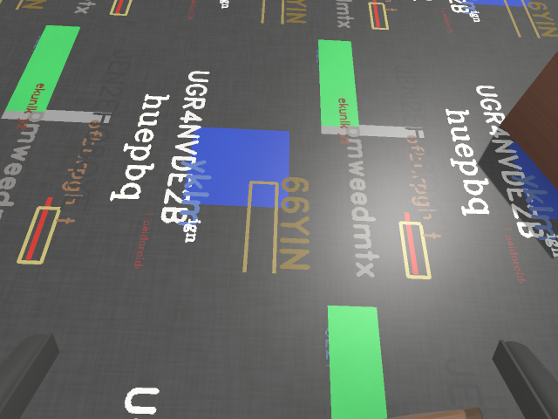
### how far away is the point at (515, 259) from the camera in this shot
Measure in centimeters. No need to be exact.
17 centimeters

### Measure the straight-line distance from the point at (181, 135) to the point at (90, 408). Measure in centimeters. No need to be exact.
12 centimeters

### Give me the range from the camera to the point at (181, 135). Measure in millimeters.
195 millimeters

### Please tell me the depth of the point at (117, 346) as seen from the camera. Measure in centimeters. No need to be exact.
15 centimeters

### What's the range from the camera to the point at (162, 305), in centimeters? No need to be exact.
15 centimeters

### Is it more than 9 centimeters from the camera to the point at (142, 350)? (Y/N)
Y

